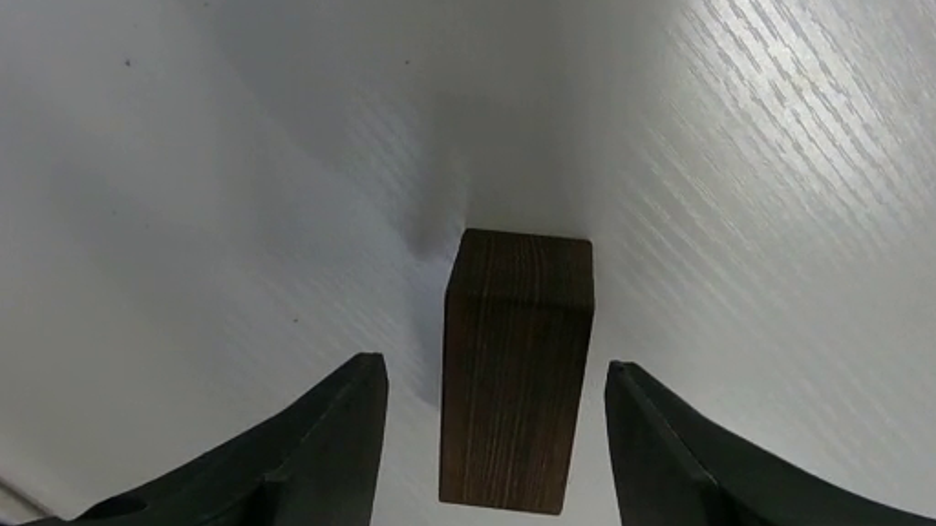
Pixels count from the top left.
[request] How far would my fingertips travel in a straight line to get to the dark brown wood block?
[reply] 0.3 in
